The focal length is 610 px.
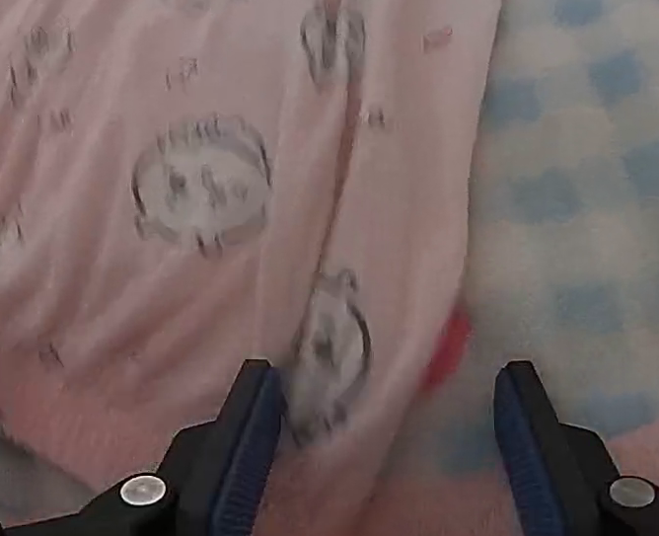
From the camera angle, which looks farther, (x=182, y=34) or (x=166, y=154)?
(x=182, y=34)

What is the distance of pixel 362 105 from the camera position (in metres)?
0.169

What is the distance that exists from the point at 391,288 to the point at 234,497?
0.222ft

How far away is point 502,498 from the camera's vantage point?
11.1 cm

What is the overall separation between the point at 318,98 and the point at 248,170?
0.101 feet

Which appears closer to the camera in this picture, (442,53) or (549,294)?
(549,294)

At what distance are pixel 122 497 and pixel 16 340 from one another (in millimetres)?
103

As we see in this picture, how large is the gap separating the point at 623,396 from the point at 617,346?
11 millimetres

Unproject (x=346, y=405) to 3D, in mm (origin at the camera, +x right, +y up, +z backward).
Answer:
(3, -30, -129)

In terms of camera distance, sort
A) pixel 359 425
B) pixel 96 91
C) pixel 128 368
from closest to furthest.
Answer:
pixel 359 425
pixel 128 368
pixel 96 91

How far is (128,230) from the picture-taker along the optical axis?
0.166 meters

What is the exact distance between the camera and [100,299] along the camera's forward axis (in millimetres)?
158

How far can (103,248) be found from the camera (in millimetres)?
166

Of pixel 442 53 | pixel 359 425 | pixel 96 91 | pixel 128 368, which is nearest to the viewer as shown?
pixel 359 425

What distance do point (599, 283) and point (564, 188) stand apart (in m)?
0.027

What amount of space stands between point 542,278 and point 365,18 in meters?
0.111

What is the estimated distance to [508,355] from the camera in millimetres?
124

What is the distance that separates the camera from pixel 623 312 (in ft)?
0.393

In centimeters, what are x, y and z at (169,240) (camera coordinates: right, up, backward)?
(-4.4, 0.7, -16.1)

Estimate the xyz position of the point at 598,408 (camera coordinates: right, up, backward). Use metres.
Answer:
(0.054, -0.029, -0.113)

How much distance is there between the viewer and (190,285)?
15.3 cm

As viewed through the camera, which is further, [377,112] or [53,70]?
[53,70]

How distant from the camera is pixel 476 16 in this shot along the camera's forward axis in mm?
177
